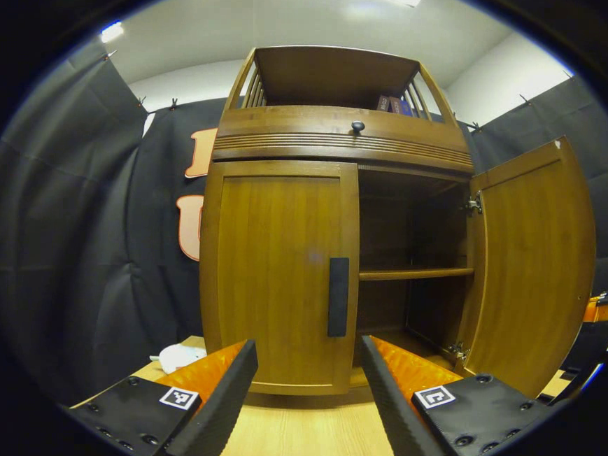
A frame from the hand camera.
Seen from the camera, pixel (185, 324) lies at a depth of 87.7 cm.
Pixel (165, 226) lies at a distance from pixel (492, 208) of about 115.8 cm.
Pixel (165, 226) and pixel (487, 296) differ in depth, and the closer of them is pixel (487, 296).
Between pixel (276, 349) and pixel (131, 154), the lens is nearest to pixel (276, 349).
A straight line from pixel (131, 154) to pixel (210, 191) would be 90.2 cm long.
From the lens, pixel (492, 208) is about 31.9 cm away.
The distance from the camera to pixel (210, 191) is 37.5 cm.
